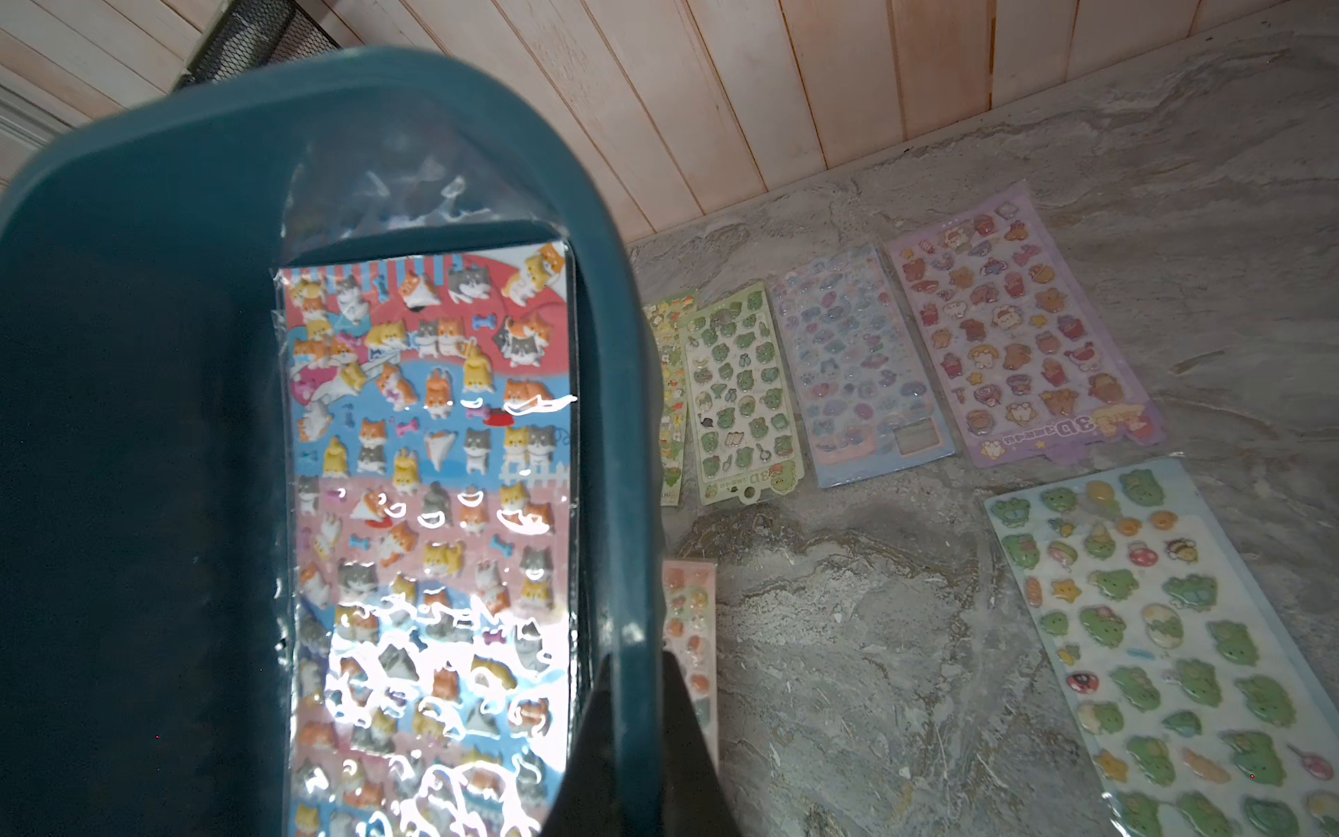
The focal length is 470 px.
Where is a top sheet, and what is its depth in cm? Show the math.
Position in the image: (1043, 390)
Edge pixels: (962, 212), (1076, 459)
Apparent span = √((1076 - 962)² + (459 - 212)²) = 272 px
True span ≈ 19.7 cm
Depth = focal length · true span / apparent span = 470 · 19.7 / 272 = 34.0 cm
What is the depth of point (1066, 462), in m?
0.294
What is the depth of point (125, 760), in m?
0.130
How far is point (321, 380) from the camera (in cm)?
14.3
